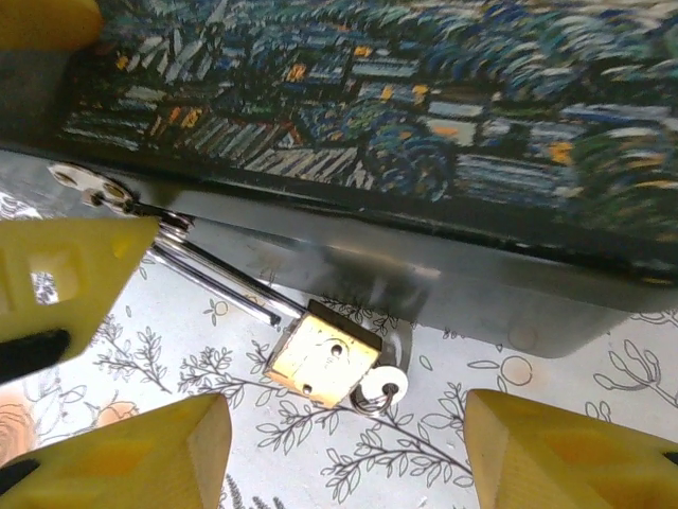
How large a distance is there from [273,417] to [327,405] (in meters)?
0.025

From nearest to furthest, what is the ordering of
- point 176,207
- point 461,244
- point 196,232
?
point 461,244, point 176,207, point 196,232

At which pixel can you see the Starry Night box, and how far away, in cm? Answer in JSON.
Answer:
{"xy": [424, 95], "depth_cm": 7.0}

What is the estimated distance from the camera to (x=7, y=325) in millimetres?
64

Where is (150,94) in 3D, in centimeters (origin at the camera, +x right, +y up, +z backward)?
(-4.2, 3.5, -9.0)

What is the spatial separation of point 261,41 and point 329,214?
0.046 meters

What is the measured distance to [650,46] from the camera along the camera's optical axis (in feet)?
0.203

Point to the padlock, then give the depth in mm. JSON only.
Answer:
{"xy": [322, 355], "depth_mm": 121}

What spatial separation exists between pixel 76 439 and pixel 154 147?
0.182ft

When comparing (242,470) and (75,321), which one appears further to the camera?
(242,470)

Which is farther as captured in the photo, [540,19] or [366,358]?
[366,358]

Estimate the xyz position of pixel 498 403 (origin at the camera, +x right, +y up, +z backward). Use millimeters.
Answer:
(31, -29, -81)

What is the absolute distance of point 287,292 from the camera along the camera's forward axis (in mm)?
157

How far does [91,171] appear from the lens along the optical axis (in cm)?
8.8

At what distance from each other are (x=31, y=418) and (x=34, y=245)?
0.459 feet

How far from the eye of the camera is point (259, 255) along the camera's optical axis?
0.400 feet

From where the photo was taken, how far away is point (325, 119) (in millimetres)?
74

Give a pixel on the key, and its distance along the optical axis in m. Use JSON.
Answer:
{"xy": [380, 386], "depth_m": 0.132}

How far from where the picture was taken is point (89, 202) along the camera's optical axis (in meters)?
0.099

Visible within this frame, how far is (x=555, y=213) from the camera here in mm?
57
